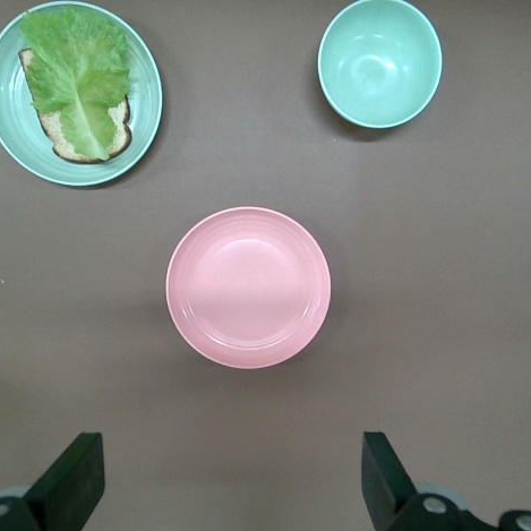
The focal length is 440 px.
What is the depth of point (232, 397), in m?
0.576
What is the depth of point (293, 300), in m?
0.553
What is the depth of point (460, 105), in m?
0.529
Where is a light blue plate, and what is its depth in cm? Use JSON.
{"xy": [7, 99], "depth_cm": 51.0}
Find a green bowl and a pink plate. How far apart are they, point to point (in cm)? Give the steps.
Green bowl: at (379, 51), depth ≈ 50.4 cm
Pink plate: at (249, 282), depth ≈ 55.2 cm
Difference in the image plane ≈ 30.8 cm
Depth difference = 55.2 - 50.4 = 4.8 cm
Distance = √(difference in the image plane² + depth difference²) = √(30.8² + 4.8²) = 31.2 cm
